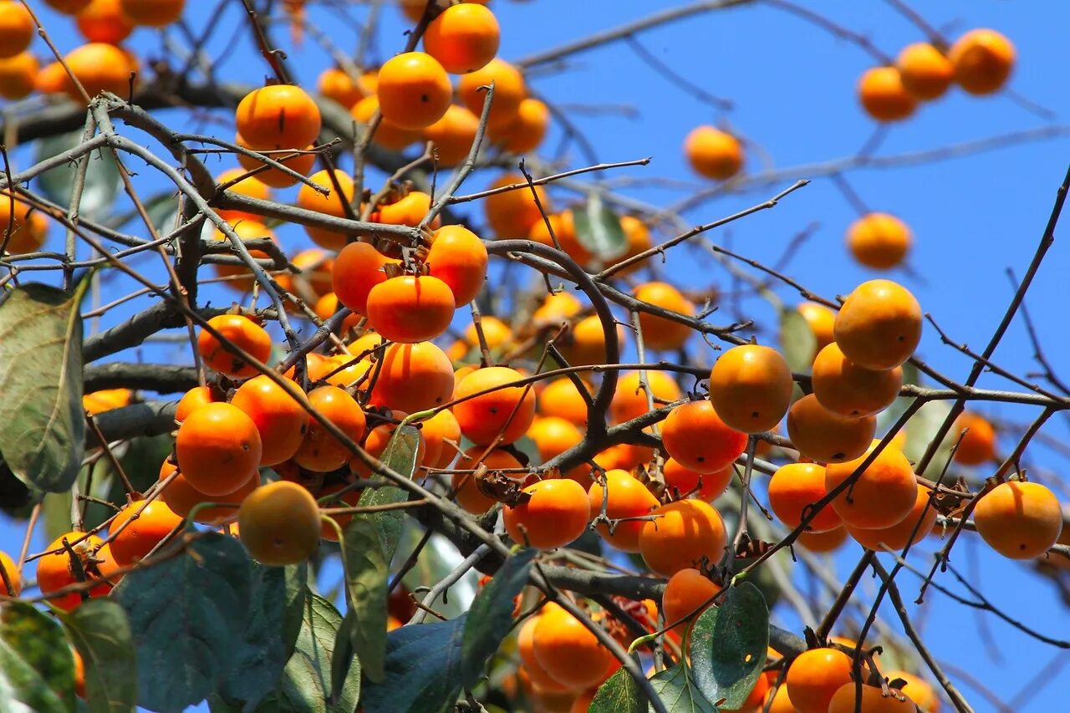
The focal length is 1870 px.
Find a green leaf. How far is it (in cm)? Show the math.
Position in the image: (188, 621)
Edges: (160, 711), (214, 536)
Size in the image = sqrt((214 - 160)^2 + (711 - 536)^2) = 183 px
Actual size ≈ 11.3 cm
Depth = focal length * actual size / size in the image = 1870 * 11.3 / 183 = 115.5 cm
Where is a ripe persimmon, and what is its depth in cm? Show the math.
Position in the image: (195, 496)
Edges: (160, 492), (241, 502)
Size in the image = sqrt((241 - 160)^2 + (502 - 492)^2) = 82 px
Actual size ≈ 5.6 cm
Depth = focal length * actual size / size in the image = 1870 * 5.6 / 82 = 127.7 cm
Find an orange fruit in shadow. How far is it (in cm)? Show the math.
Position in the image: (682, 537)
Edges: (640, 552), (722, 522)
Size in the image = sqrt((722 - 640)^2 + (552 - 522)^2) = 87 px
Actual size ≈ 6.9 cm
Depth = focal length * actual size / size in the image = 1870 * 6.9 / 87 = 148.3 cm
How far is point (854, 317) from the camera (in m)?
1.311
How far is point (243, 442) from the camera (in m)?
1.216
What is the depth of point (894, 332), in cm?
129.8
